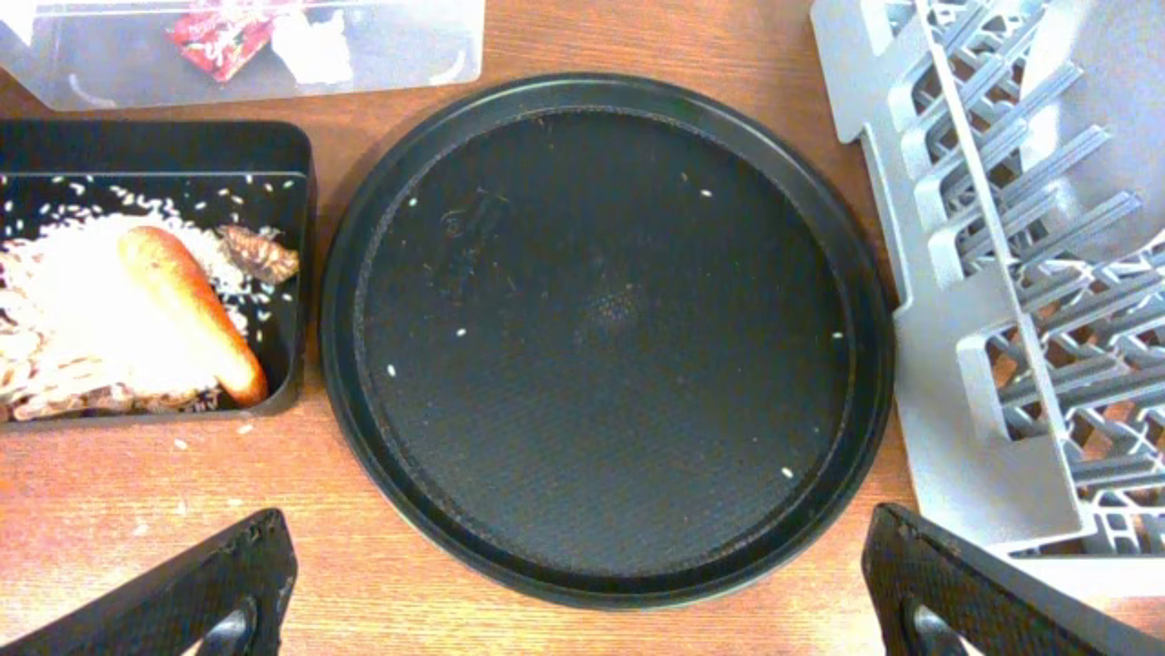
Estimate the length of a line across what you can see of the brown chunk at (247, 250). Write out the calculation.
Physical size ≈ 4.8 cm
Endpoints: (222, 238), (296, 274)
Size in pixels = sqrt((296 - 222)^2 + (274 - 238)^2) = 82 px
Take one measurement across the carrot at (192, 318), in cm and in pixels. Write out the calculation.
Physical size ≈ 2.8 cm
Endpoints: (177, 331), (217, 297)
Size in pixels = sqrt((217 - 177)^2 + (331 - 297)^2) = 52 px
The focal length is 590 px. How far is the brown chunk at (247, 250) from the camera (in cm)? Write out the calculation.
Distance = focal length * physical size / size in pixels = 590 * 4.8 / 82 = 34.5 cm
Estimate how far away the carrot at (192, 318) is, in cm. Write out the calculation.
Distance = focal length * physical size / size in pixels = 590 * 2.8 / 52 = 31.8 cm
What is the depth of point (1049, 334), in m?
0.405
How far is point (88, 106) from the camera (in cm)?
38.9
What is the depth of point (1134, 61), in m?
0.348
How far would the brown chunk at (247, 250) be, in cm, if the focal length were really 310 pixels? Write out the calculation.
Distance = focal length * physical size / size in pixels = 310 * 4.8 / 82 = 18.1 cm
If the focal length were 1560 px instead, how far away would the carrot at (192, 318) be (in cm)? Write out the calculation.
Distance = focal length * physical size / size in pixels = 1560 * 2.8 / 52 = 84.0 cm
